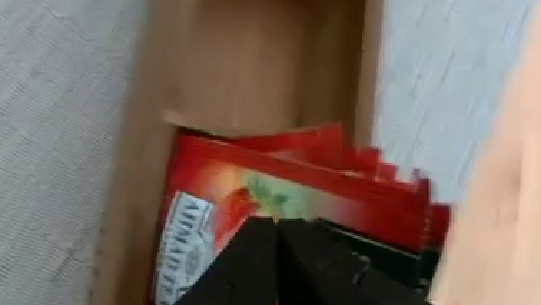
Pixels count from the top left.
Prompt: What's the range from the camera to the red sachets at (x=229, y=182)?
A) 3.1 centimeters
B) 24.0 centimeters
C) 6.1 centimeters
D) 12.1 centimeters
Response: D

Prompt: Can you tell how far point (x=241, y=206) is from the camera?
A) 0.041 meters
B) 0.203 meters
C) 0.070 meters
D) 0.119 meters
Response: D

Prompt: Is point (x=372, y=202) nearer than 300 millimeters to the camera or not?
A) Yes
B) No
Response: A

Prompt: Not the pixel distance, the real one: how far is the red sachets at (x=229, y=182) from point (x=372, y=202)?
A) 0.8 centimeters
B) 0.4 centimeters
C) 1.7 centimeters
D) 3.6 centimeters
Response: D

